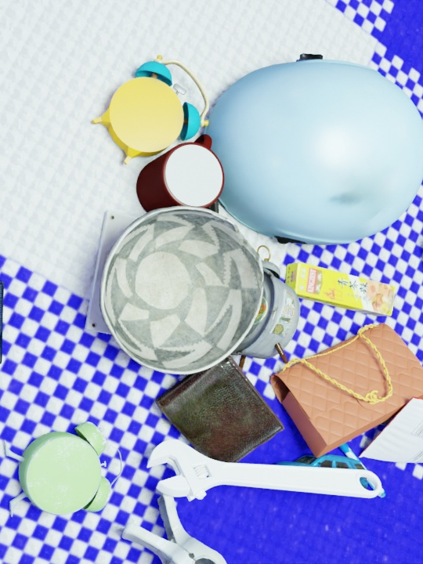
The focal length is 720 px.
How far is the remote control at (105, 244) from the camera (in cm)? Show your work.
Edges: (121, 213), (93, 334)
True span parallel to the image plane ~ 13.8 cm
Span in pixels = sqrt((121 - 93)**2 + (334 - 213)**2) = 124 px
Distance = focal length * true span / span in pixels = 720 * 13.8 / 124 = 80.1 cm
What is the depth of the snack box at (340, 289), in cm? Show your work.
Edges: (284, 276), (393, 303)
True span parallel to the image plane ~ 14.0 cm
Span in pixels = sqrt((393 - 284)**2 + (303 - 276)**2) = 112 px
Distance = focal length * true span / span in pixels = 720 * 14.0 / 112 = 90.0 cm
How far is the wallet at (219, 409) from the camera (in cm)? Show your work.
Edges: (187, 375), (246, 455)
True span parallel to the image plane ~ 11.3 cm
Span in pixels = sqrt((246 - 187)**2 + (455 - 375)**2) = 99 px
Distance = focal length * true span / span in pixels = 720 * 11.3 / 99 = 82.2 cm
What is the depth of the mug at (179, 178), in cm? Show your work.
Edges: (137, 179), (224, 178)
True span parallel to the image plane ~ 9.8 cm
Span in pixels = sqrt((224 - 137)**2 + (179 - 178)**2) = 87 px
Distance = focal length * true span / span in pixels = 720 * 9.8 / 87 = 81.1 cm
